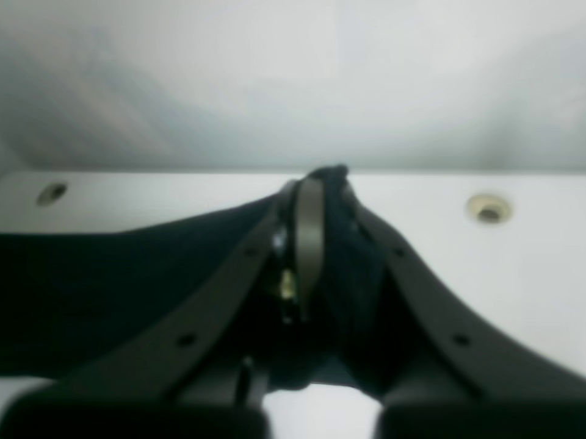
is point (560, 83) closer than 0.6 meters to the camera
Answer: yep
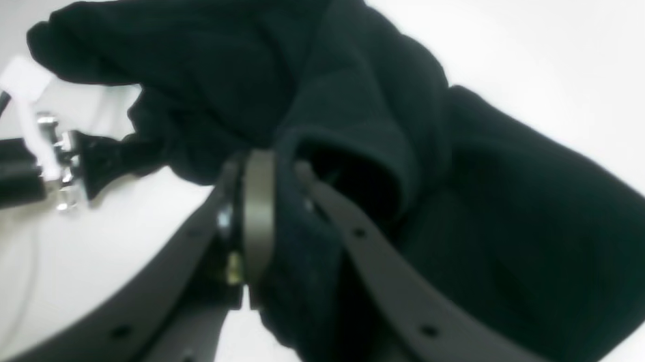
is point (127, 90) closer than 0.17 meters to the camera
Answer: nope
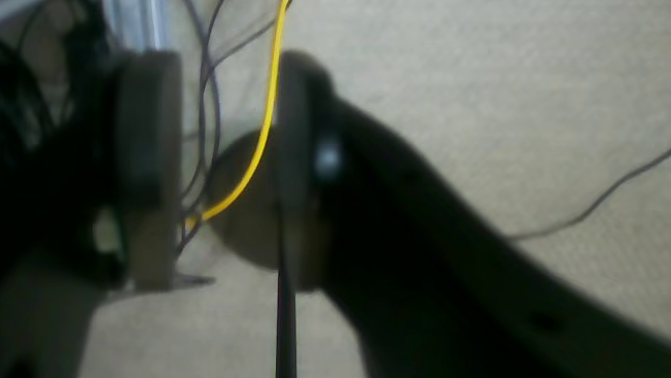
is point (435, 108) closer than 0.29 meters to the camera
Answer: nope
